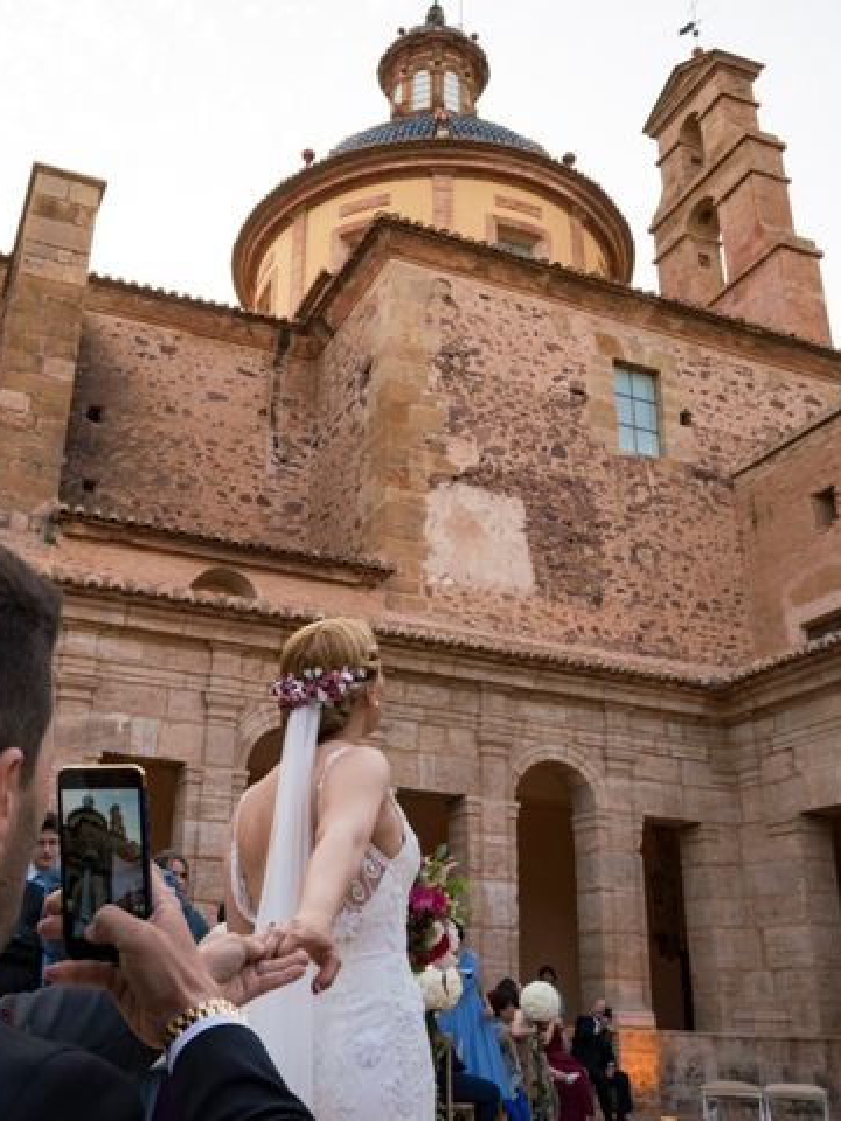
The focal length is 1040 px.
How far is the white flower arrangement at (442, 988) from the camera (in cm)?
536.3
